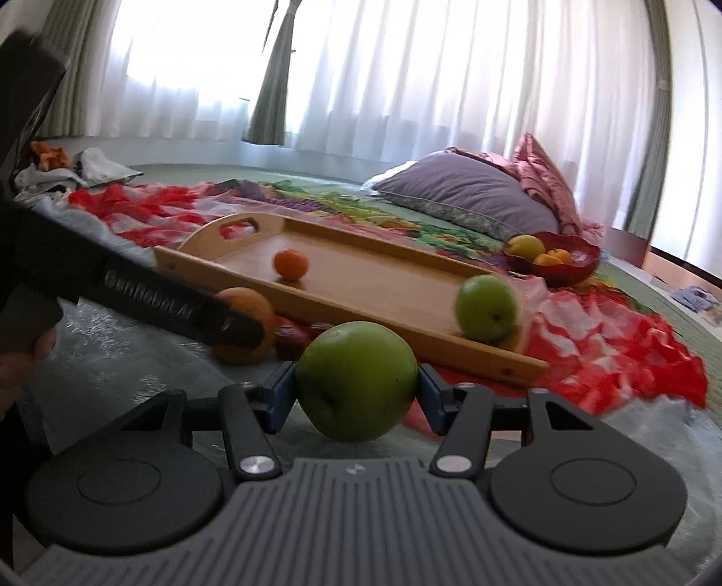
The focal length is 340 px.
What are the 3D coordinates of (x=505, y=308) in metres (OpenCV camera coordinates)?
(0.123, 0.017, 0.261)

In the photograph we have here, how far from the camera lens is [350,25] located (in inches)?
59.30

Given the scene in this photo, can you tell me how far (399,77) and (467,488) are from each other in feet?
6.290

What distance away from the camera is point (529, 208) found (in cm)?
93.9

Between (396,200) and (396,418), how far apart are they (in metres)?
1.099

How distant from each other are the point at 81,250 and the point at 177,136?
1.561m

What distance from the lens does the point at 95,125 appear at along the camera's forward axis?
800 millimetres

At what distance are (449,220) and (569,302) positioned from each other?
2.151ft

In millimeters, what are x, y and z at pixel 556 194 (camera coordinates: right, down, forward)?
(689, -322, 990)

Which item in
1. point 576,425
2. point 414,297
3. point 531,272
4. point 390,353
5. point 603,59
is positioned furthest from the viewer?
point 603,59

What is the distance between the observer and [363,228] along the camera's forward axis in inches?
24.45

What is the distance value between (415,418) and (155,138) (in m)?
1.531

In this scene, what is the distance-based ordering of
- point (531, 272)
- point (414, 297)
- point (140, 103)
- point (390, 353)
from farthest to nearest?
point (140, 103), point (531, 272), point (414, 297), point (390, 353)

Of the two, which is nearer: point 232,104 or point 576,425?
point 576,425

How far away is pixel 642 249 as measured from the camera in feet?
4.385

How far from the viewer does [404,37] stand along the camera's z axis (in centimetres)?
146.5

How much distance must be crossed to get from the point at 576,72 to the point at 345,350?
2.023 meters

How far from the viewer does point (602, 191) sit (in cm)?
139.6

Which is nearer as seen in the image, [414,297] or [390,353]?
[390,353]

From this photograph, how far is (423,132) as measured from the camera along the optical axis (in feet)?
5.394

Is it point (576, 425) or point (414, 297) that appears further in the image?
point (414, 297)

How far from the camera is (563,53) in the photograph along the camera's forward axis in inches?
48.45

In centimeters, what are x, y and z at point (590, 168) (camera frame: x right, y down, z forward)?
(122.7, -62.8, 138.4)
